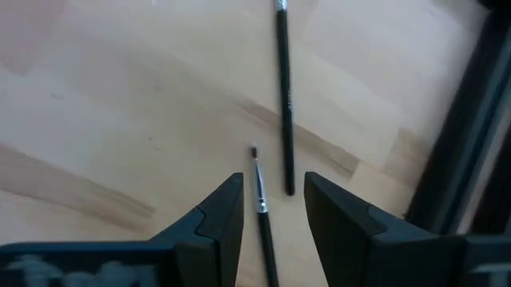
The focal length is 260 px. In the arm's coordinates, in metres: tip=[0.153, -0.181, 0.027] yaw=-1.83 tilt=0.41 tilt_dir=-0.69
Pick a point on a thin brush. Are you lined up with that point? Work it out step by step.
Thin brush: pixel (259, 198)
Spot straight below the gripper: (259, 174)
Error right in the picture: about 0.000 m
Error up in the picture: about -0.015 m
Picture right, in the arm's axes = (cos(yaw), sin(yaw)) = (cos(-1.83), sin(-1.83)) = (-0.256, -0.967)
Picture up, in the arm's axes = (-sin(yaw), cos(yaw)) = (0.967, -0.256)
Move = error right * picture right + error up * picture up = 0.000 * (-0.256, -0.967) + (-0.015) * (0.967, -0.256) = (-0.015, 0.004) m
New position = tip + move = (0.153, -0.181) + (-0.015, 0.004) = (0.138, -0.177) m
Distance to move = sqrt((-0.015)^2 + 0.004^2) = 0.016 m
Lined up (within 0.02 m)? 0.016 < 0.02, so yes
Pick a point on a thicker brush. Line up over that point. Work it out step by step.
Thicker brush: pixel (284, 104)
Spot straight below the gripper: (259, 174)
Error right in the picture: about 0.014 m
Error up in the picture: about 0.040 m
Picture right, in the arm's axes = (cos(yaw), sin(yaw)) = (cos(-1.83), sin(-1.83)) = (-0.256, -0.967)
Picture up, in the arm's axes = (-sin(yaw), cos(yaw)) = (0.967, -0.256)
Move = error right * picture right + error up * picture up = 0.014 * (-0.256, -0.967) + 0.040 * (0.967, -0.256) = (0.035, -0.024) m
New position = tip + move = (0.153, -0.181) + (0.035, -0.024) = (0.188, -0.205) m
Distance to move = sqrt(0.035^2 + (-0.024)^2) = 0.042 m
Lined up already (within 0.02 m)? 0.042 >= 0.02, so no
